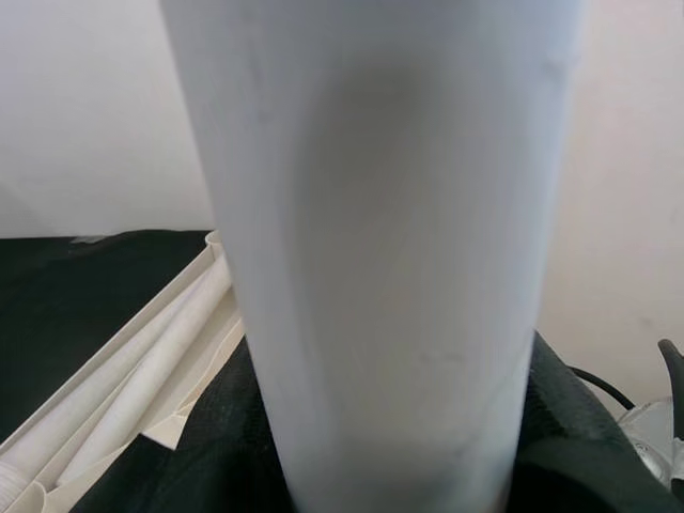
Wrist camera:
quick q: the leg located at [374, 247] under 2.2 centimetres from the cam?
Nope
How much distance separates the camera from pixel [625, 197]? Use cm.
49.0 centimetres
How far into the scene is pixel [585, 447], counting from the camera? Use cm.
6.0 centimetres
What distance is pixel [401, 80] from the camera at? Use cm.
4.3 centimetres
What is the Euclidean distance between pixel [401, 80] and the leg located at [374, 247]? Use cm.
1.8 centimetres
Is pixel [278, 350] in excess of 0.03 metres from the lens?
Yep
